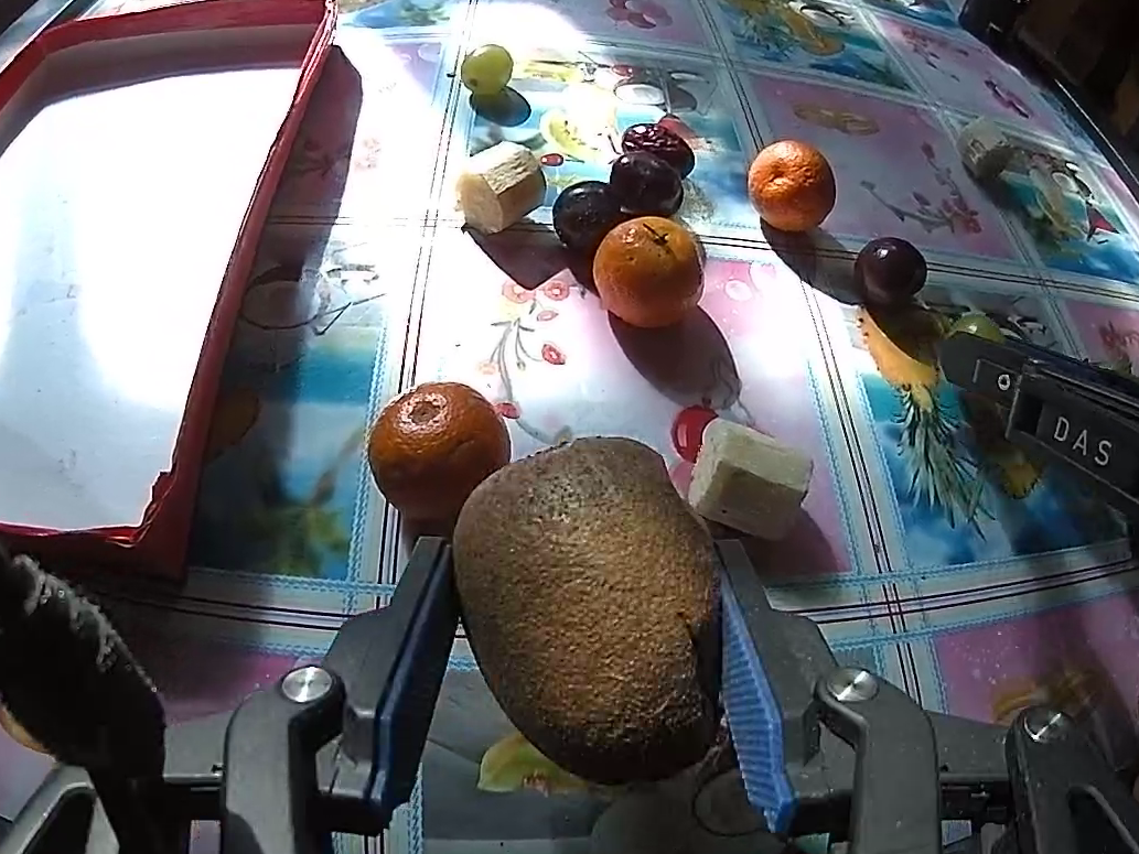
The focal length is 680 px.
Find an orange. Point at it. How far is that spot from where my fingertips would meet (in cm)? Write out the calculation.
Where the fingertips would meet: at (579, 556), depth ≈ 13.1 cm
Orange: at (645, 263), depth ≈ 20.7 cm
Forward = object depth - fingertip depth = 20.7 - 13.1 = 7.6 cm
Right of the fingertips ≈ 2.0 cm
Down from the fingertips ≈ -7.0 cm
Distance = √(forward² + right² + down²) = √(7.6² + 2.0² + (-7.0)²) = 10.5 cm
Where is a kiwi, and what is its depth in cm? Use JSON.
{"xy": [584, 571], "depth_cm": 10.4}
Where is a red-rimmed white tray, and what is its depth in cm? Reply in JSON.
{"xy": [51, 288], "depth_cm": 20.2}
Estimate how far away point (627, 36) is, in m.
0.35
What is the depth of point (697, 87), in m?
0.32
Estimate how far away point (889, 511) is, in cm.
19.9
